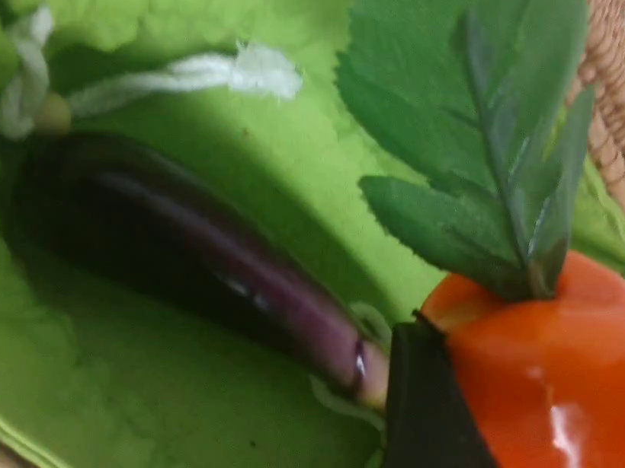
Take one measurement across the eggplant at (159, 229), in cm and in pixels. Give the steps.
Actual size: about 13.0 cm
Edges: (24, 163), (357, 327)
Size in the image = sqrt((357 - 24)^2 + (327 - 163)^2) = 371 px
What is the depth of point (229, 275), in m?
0.218
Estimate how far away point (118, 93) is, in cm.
23.9
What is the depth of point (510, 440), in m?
0.106
